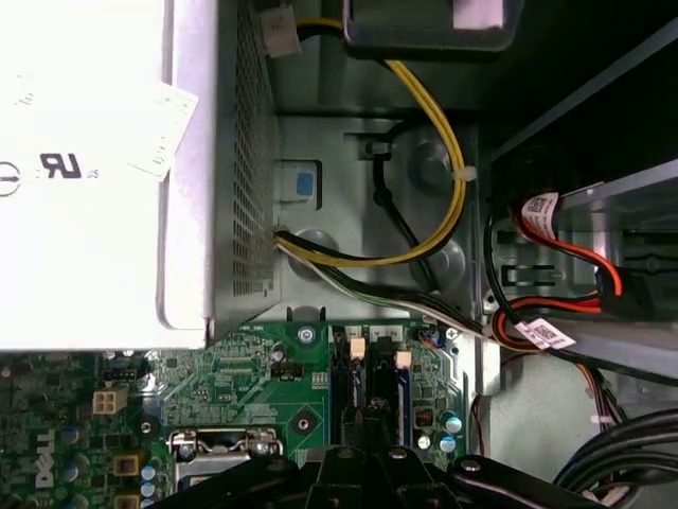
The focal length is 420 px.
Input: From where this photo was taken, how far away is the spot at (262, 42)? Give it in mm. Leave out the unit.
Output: 134
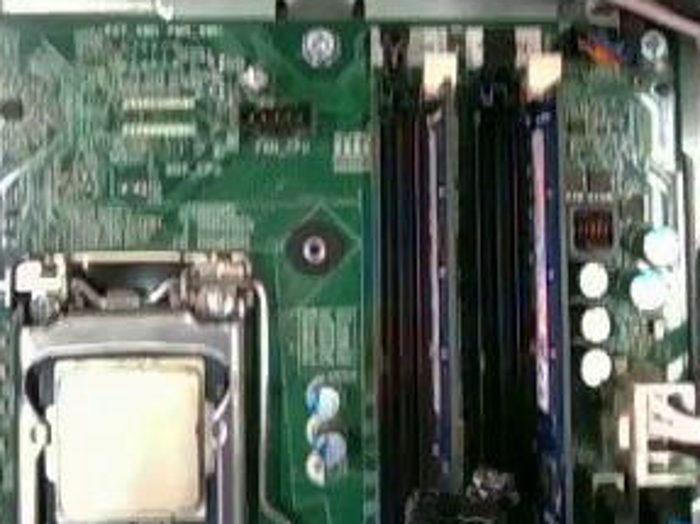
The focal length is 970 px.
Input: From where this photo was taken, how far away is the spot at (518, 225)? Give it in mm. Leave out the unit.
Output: 198
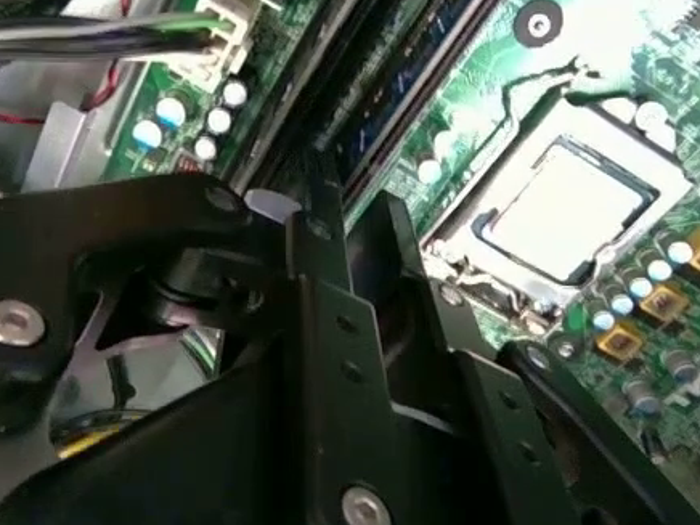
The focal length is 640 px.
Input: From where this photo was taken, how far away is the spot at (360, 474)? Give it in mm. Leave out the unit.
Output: 70
